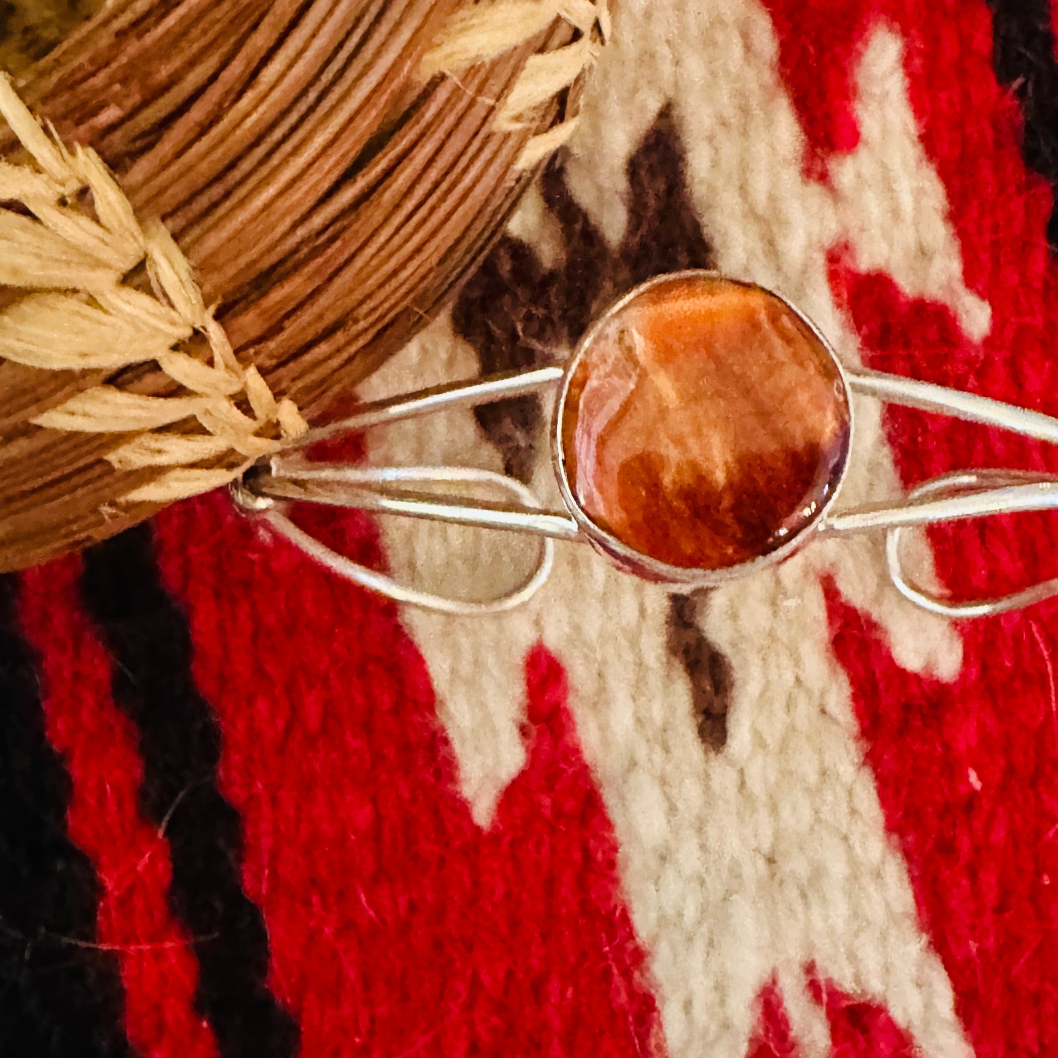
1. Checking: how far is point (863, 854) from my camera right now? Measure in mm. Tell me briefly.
202 millimetres.
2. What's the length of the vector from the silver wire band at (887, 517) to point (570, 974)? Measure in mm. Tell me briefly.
Just about 43 millimetres.
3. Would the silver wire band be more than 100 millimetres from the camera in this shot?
yes
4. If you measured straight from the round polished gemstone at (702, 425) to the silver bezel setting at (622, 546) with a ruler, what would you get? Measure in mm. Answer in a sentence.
The distance is about 9 millimetres.
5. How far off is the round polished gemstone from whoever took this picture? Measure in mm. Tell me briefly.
Maybe 179 millimetres.
